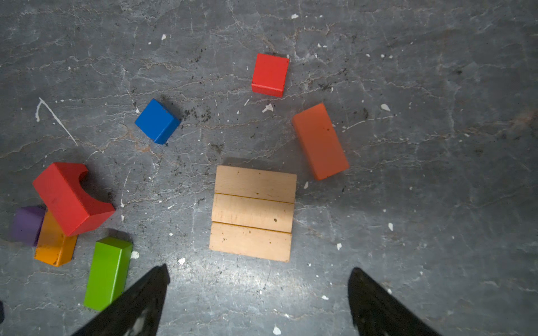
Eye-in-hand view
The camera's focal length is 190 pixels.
Would nudging the blue cube @ [157, 120] leftward in the camera's view give it more room from the dark orange bar? yes
Treated as a south-up map, would the red cube @ [269, 74] lie to the north of the dark orange bar? no
If the dark orange bar were moved to the other side of the blue cube @ [157, 120], which way would it travel in the picture, left or right? left
